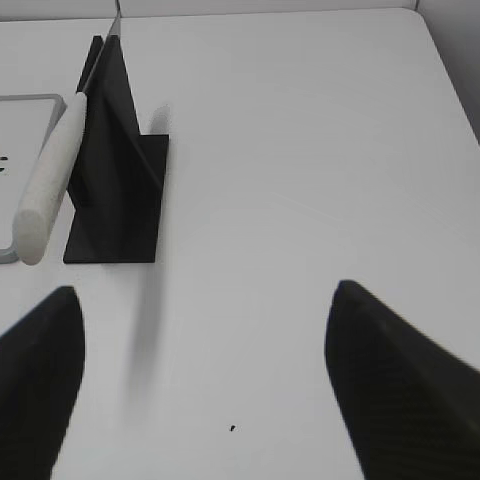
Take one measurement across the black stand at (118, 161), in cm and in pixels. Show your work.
Physical span ≈ 16.7 cm
Opposite edges: (108, 262), (127, 76)
Span in pixels = √((127 − 108)² + (262 − 76)²) = 187 px
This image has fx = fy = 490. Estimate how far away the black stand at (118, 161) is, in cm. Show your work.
Depth = focal length × physical span ÷ span in pixels = 490 × 16.7 ÷ 187 = 43.8 cm
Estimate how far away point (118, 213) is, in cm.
40.7
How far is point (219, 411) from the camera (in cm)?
33.7
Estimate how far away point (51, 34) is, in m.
0.632
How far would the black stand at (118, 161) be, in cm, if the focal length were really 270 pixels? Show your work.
Depth = focal length × physical span ÷ span in pixels = 270 × 16.7 ÷ 187 = 24.1 cm
